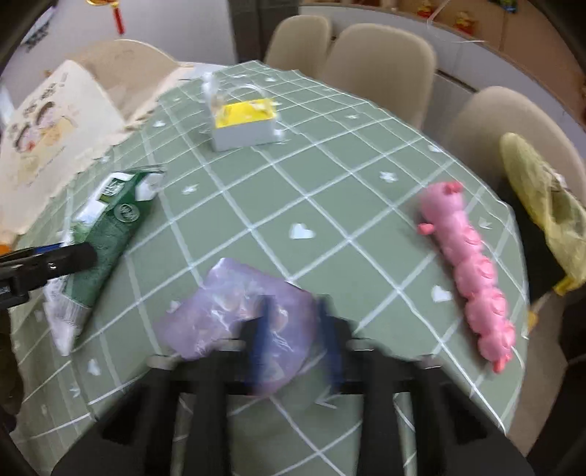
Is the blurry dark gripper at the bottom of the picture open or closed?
It looks partly open, with a gap between its two dark fingers.
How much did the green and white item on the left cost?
I can't tell its price from a photo.
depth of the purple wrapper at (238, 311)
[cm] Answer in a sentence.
It's about 12.1 cm away.
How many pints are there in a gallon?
There are 8 pints in a gallon.
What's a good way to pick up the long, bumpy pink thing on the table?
Grip it gently across its narrow width near the middle so it stays balanced when lifted.
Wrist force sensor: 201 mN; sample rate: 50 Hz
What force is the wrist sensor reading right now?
201 mN
